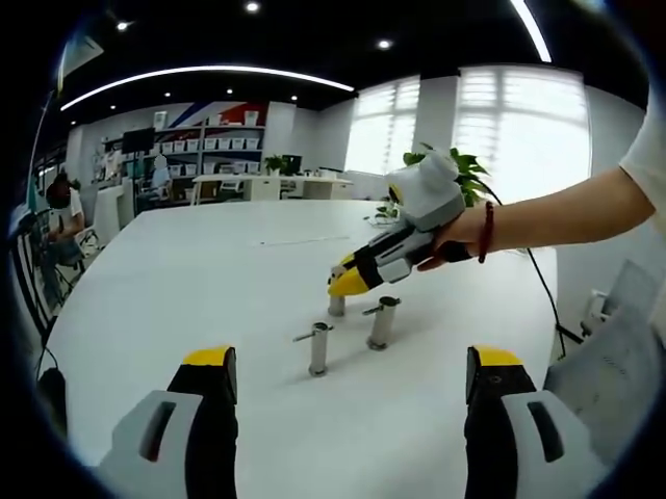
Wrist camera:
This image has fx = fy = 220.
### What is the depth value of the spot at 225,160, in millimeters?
Close to 4087 millimeters.

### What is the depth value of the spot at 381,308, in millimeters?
Close to 225 millimeters.

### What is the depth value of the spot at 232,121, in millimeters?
Close to 4005 millimeters.

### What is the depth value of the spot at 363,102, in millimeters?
Close to 3651 millimeters.

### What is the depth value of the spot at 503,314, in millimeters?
Close to 326 millimeters.

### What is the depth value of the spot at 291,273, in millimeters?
Close to 385 millimeters.

